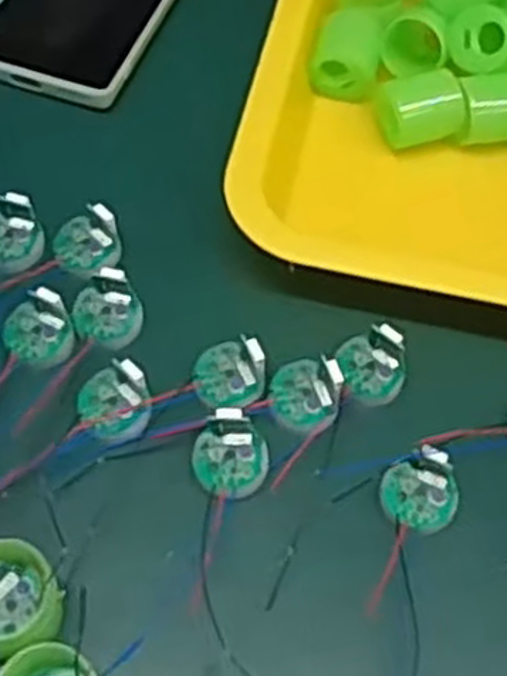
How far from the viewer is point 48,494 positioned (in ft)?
1.12

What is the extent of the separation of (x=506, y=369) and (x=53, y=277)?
0.18m

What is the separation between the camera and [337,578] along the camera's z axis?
333mm

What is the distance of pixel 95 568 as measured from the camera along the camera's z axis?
332mm

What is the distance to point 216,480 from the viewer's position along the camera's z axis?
1.113 ft

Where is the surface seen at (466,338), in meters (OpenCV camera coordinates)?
(0.083, 0.000, 0.383)

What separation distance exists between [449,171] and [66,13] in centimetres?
30.0

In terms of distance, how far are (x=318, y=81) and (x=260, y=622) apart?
0.22 meters

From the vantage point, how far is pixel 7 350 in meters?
0.36

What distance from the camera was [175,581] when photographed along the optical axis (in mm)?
332

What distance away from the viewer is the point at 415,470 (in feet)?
1.12

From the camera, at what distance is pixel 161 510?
341mm

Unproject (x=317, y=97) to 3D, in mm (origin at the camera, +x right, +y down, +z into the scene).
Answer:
(28, -106, 420)

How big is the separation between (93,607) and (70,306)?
107mm

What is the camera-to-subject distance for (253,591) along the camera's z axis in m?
0.33

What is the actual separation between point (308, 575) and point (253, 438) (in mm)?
48

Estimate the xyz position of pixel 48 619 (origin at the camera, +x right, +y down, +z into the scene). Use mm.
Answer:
(-63, 86, 318)

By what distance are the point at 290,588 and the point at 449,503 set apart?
6.0 cm
